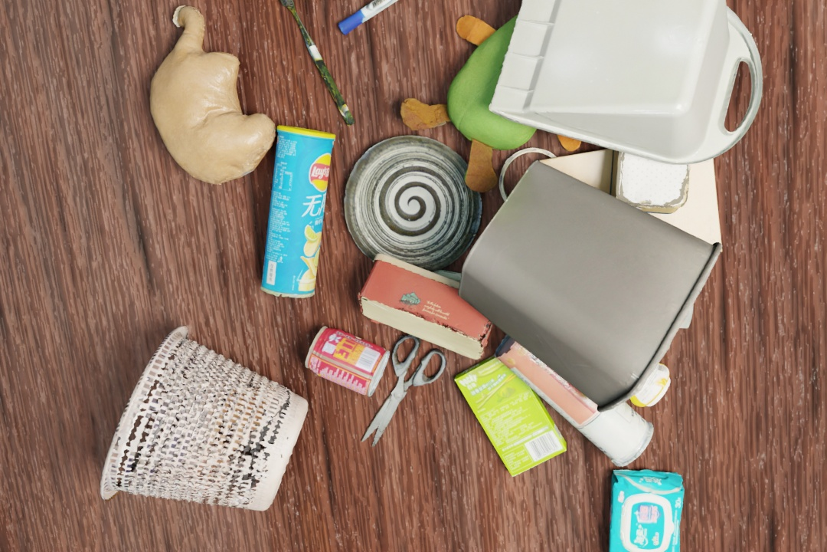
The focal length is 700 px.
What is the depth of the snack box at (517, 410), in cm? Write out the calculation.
Edges: (481, 362), (541, 462)
Real size across the view ≈ 15.6 cm
Size in the image = √((541 - 481)² + (462 - 362)²) = 117 px
Distance from the camera = focal length · real size / size in the image = 700 · 15.6 / 117 = 93.3 cm
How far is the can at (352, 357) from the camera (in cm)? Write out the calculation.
Edges: (310, 344), (382, 375)
Real size across the view ≈ 10.3 cm
Size in the image = √((382 - 310)² + (375 - 344)²) = 78 px
Distance from the camera = focal length · real size / size in the image = 700 · 10.3 / 78 = 92.4 cm
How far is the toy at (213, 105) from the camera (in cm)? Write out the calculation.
Edges: (173, 12), (259, 164)
Real size across the view ≈ 21.9 cm
Size in the image = √((259 - 173)² + (164 - 12)²) = 175 px
Distance from the camera = focal length · real size / size in the image = 700 · 21.9 / 175 = 87.6 cm
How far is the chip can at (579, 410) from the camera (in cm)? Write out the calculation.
Edges: (506, 336), (639, 456)
Real size across the view ≈ 22.8 cm
Size in the image = √((639 - 506)² + (456 - 336)²) = 179 px
Distance from the camera = focal length · real size / size in the image = 700 · 22.8 / 179 = 89.2 cm
